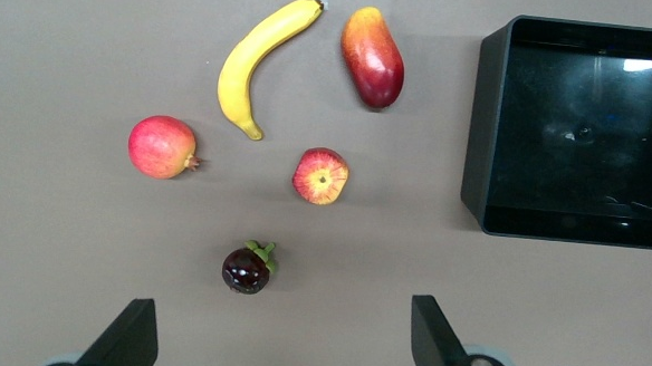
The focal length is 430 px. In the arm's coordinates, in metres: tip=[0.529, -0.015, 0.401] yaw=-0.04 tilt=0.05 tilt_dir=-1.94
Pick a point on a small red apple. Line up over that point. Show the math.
Small red apple: pixel (322, 174)
Where the gripper would land: (310, 154)
Error right in the image ≈ 0.014 m
Error up in the image ≈ -0.022 m
Image right, in the arm's axes = (cos(yaw), sin(yaw)) = (cos(-0.04), sin(-0.04)) = (0.999, -0.040)
Image up, in the arm's axes = (-sin(yaw), cos(yaw)) = (0.040, 0.999)
Move = error right · image right + error up · image up = 0.014 · (0.999, -0.040) + (-0.022) · (0.040, 0.999) = (0.013, -0.023) m
Goal = tip + move = (0.529, -0.015) + (0.013, -0.023) = (0.542, -0.038) m
Length of the move = √(0.013² + (-0.023)²) = 0.026 m
Lined up already (within 0.02 m)? 0.026 ≥ 0.02, so no
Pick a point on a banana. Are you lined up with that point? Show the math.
Banana: pixel (296, 16)
Where the gripper would land: (310, 154)
Error right in the image ≈ -0.015 m
Error up in the image ≈ 0.164 m
Image right, in the arm's axes = (cos(yaw), sin(yaw)) = (cos(-0.04), sin(-0.04)) = (0.999, -0.040)
Image up, in the arm's axes = (-sin(yaw), cos(yaw)) = (0.040, 0.999)
Move = error right · image right + error up · image up = -0.015 · (0.999, -0.040) + 0.164 · (0.040, 0.999) = (-0.008, 0.164) m
Goal = tip + move = (0.529, -0.015) + (-0.008, 0.164) = (0.521, 0.149) m
Length of the move = √((-0.008)² + 0.164²) = 0.164 m
Lined up (within 0.02 m)? 0.164 ≥ 0.02, so no
